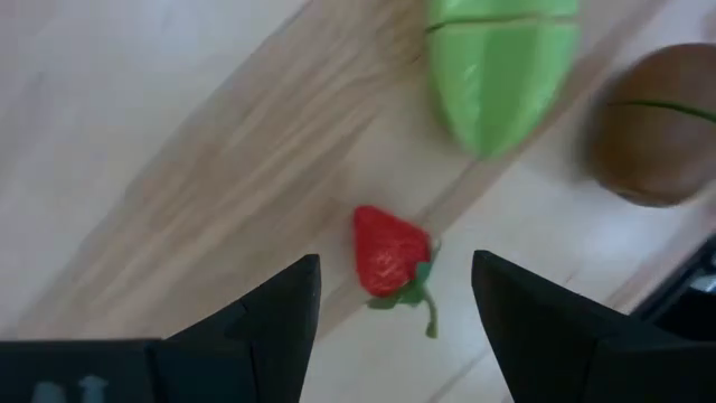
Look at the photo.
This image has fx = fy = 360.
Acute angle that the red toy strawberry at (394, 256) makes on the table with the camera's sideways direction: 67°
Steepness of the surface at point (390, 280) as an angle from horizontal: 16°
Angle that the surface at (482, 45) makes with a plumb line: 55°
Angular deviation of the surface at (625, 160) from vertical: 6°
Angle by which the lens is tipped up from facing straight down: 20°
